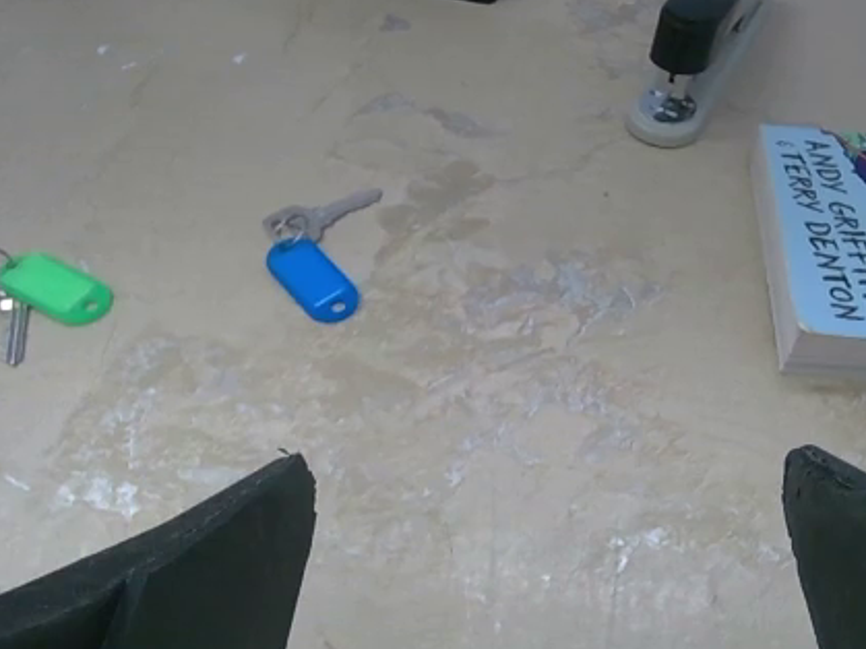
- In a pixel editor, which arrow, left or right, would you hold to drag a marker placed on the green-tagged key at (42, 282) over to the blue-tagged key at (300, 265)?
- right
- Taking x to grow rightward, would the offset dx = x_object - x_centre for the green-tagged key at (42, 282) be negative or positive?
- negative
